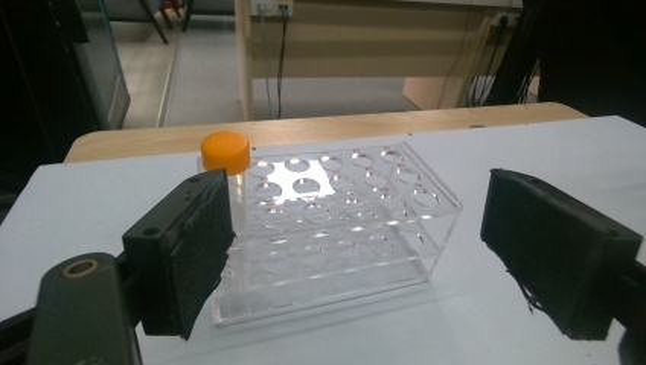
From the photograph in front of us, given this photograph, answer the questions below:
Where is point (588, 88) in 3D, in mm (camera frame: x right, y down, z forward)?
(928, -327, 1143)

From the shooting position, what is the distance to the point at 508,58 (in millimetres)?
1375

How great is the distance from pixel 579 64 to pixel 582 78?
0.052m

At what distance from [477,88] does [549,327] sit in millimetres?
1787

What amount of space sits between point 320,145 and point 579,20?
1.282 metres

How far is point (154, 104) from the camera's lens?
77.15 inches

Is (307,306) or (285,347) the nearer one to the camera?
(285,347)

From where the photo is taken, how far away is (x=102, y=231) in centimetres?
25.3

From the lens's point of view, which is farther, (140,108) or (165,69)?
(165,69)

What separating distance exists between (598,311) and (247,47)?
60.05 inches

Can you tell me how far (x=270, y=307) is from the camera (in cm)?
21.5

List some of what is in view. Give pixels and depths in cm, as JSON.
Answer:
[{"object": "rack", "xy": [335, 221], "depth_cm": 18.9}]

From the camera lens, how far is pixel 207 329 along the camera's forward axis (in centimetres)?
20.0

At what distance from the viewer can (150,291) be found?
0.067 metres

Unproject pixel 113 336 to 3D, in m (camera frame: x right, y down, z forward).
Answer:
(-0.029, 0.022, 0.046)

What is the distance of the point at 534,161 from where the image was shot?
39.9 cm

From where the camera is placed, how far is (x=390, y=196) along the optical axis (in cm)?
20.9

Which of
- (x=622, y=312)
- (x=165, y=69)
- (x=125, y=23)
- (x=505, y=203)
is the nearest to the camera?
(x=622, y=312)
